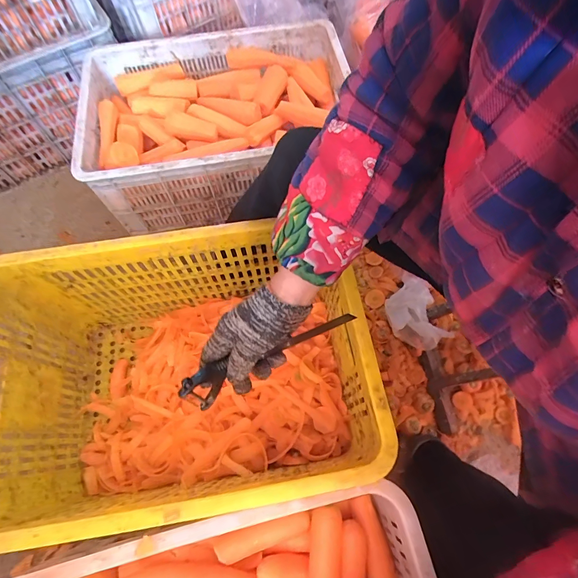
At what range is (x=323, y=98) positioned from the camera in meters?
0.700

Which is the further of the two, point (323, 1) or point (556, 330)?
point (323, 1)

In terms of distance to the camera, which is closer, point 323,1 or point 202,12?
point 202,12

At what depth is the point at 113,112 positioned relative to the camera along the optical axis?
0.693 m

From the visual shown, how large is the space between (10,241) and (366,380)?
3.087ft

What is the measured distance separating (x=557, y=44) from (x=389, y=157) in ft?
0.510

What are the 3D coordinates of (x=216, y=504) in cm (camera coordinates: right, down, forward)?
(-7.8, 23.4, 37.0)

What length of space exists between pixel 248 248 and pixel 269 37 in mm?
507

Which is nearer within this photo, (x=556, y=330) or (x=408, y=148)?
(x=556, y=330)

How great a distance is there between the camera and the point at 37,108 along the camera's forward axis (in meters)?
0.781

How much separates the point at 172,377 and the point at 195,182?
36.1 cm

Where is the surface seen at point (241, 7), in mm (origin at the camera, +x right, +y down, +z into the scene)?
(-115, -675, 817)

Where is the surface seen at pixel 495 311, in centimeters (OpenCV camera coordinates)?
(14.1, 1.5, 23.3)

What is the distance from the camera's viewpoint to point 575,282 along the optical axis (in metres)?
0.161

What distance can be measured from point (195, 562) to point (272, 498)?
13.5cm

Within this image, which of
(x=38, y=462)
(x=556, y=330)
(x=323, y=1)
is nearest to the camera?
(x=556, y=330)

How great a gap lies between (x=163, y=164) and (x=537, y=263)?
1.818 ft

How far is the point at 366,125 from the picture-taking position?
0.974ft

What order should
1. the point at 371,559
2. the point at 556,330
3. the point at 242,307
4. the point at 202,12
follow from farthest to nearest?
the point at 202,12 > the point at 371,559 > the point at 242,307 > the point at 556,330

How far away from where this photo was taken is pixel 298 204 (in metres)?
0.327

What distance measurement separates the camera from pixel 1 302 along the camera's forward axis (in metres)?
0.501

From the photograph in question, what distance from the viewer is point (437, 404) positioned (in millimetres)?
661

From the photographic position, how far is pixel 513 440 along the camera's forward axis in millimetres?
644
